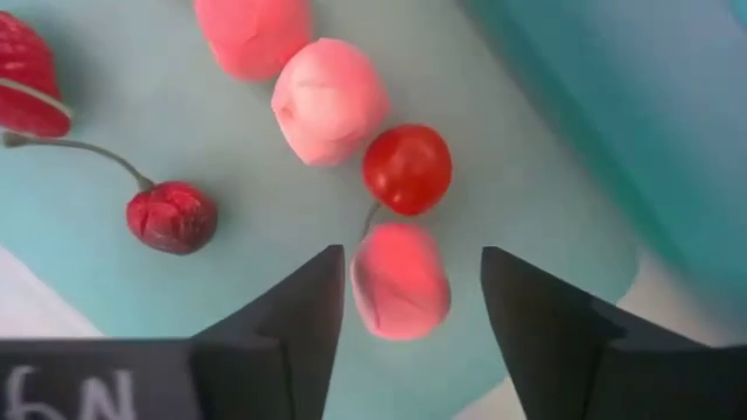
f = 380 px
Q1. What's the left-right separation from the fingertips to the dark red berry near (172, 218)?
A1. Lining my fingers up with the dark red berry near (172, 218) takes a sideways move of 3 inches to the left.

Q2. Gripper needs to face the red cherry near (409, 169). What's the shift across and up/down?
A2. For the TCP to aim directly at the red cherry near (409, 169), the required in-plane correction is 0 inches to the left and 1 inch up.

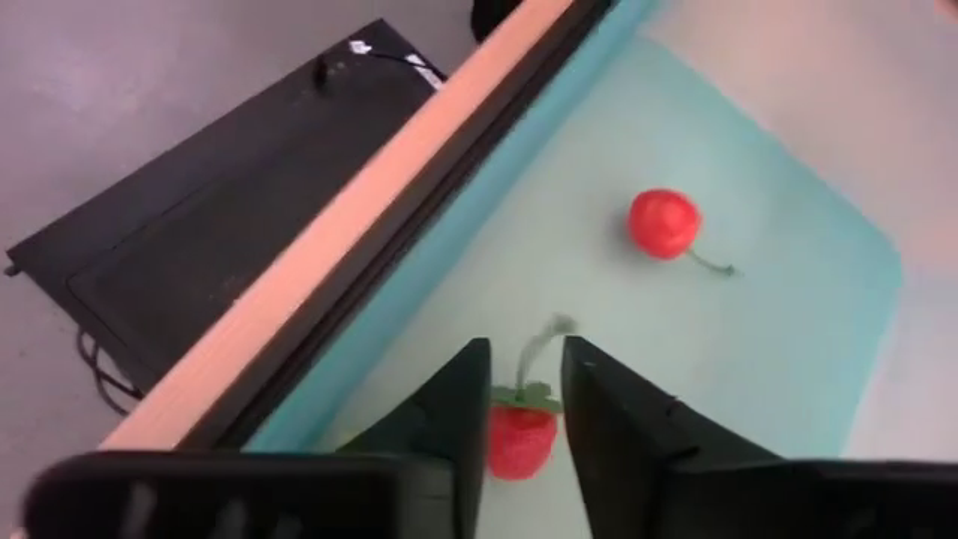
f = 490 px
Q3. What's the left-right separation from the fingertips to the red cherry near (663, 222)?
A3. Lining my fingers up with the red cherry near (663, 222) takes a sideways move of 2 inches to the right.

